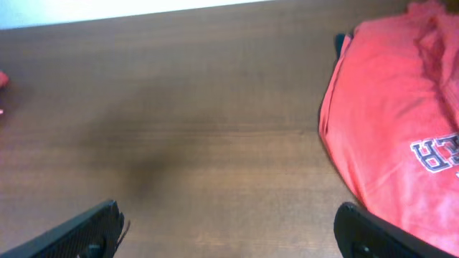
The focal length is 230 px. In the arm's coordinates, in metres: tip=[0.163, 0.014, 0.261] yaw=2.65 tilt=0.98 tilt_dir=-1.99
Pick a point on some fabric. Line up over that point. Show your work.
Fabric: at (389, 112)
Going straight down, the gripper lands at: (249, 252)
Gap right in the picture ≈ 0.250 m
Gap up in the picture ≈ 0.210 m
Picture right, in the arm's axes = (cos(yaw), sin(yaw)) = (cos(2.65), sin(2.65)) = (-0.882, 0.472)
Picture up, in the arm's axes = (-sin(yaw), cos(yaw)) = (-0.472, -0.882)
Move = gap right · picture right + gap up · picture up = 0.250 · (-0.882, 0.472) + 0.210 · (-0.472, -0.882) = (-0.320, -0.067) m
Target = tip + move = (0.163, 0.014) + (-0.320, -0.067) = (-0.157, -0.053) m
Length of the move = √((-0.320)² + (-0.067)²) = 0.327 m
Lined up to begin with (within 0.02 m)? 0.327 ≥ 0.02, so no
